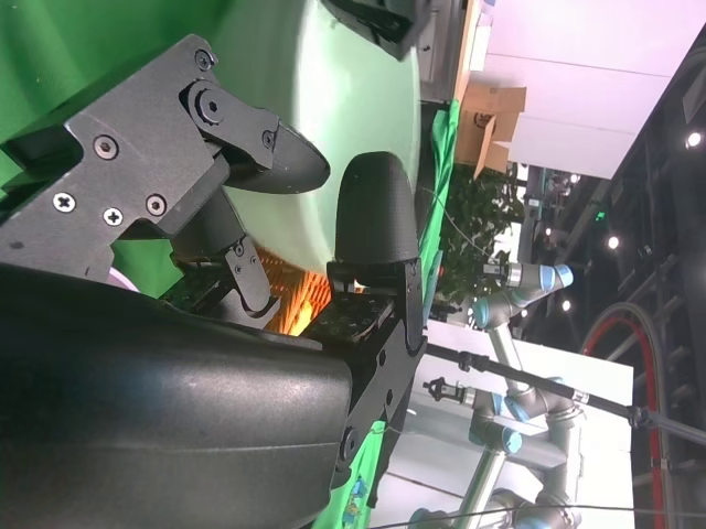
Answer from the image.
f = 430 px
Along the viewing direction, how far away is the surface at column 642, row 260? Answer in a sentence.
The surface at column 642, row 260 sits 442.1 cm from the camera.
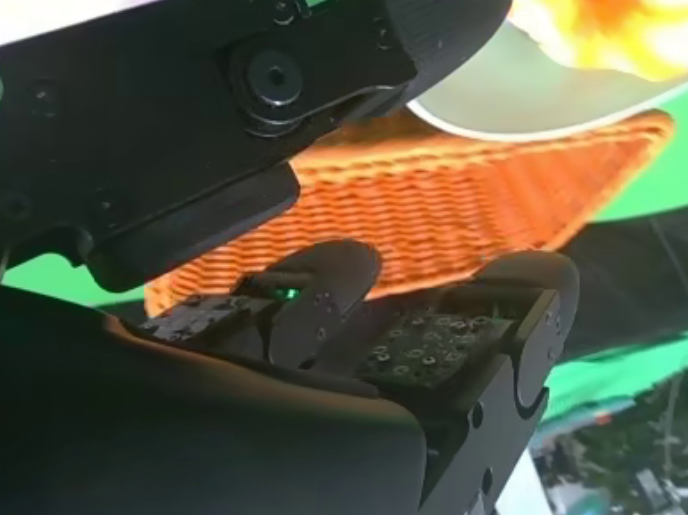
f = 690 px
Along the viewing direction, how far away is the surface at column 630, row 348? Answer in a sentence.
The surface at column 630, row 348 sits 102.0 cm from the camera.
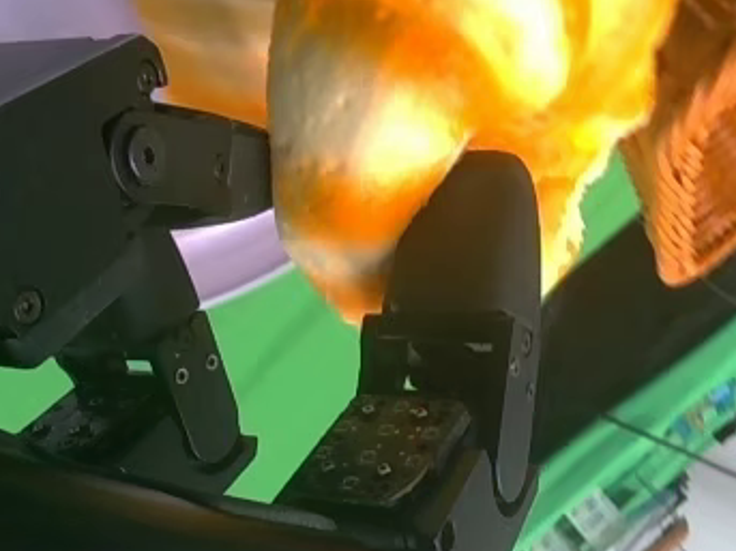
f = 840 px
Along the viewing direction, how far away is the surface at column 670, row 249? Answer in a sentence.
The surface at column 670, row 249 sits 36.8 cm from the camera.
